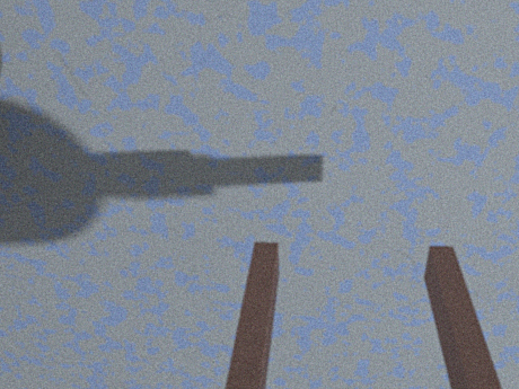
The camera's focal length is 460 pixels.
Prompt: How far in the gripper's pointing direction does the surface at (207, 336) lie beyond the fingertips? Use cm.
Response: 5.3

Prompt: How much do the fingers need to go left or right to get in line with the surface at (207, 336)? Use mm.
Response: left 66

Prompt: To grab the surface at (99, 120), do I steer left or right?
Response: left

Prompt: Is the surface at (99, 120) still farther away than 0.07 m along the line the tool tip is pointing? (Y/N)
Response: N

